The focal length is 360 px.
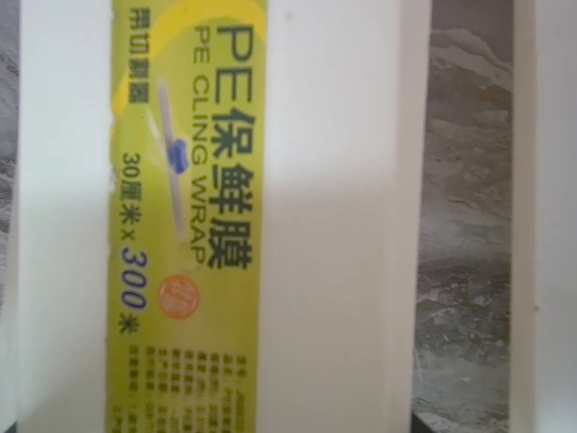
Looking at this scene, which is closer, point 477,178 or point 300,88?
point 300,88

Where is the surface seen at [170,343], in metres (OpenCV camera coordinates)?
(-0.023, 0.022, 0.065)

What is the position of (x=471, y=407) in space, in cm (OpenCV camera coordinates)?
(9.0, 9.1, 20.8)

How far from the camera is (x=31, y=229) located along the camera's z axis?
0.207ft

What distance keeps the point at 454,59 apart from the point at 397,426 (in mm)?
201

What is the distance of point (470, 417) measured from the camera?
207 mm

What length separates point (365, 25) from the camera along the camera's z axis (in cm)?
6.6

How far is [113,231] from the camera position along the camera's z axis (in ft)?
0.209

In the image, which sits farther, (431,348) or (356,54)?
(431,348)

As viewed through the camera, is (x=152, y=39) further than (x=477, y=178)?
No

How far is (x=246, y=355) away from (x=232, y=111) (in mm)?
41

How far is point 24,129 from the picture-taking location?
0.206 ft

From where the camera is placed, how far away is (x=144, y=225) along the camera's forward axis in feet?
0.210

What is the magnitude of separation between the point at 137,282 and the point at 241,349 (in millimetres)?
23

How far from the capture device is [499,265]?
210 mm

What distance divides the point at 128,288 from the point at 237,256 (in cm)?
2.1

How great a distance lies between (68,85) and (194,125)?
2.6 centimetres

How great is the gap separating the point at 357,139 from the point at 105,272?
5.1 cm

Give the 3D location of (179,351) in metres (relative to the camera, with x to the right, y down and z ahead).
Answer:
(-0.021, 0.024, 0.065)

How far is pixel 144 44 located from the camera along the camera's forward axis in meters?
0.064

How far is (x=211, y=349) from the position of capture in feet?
0.215
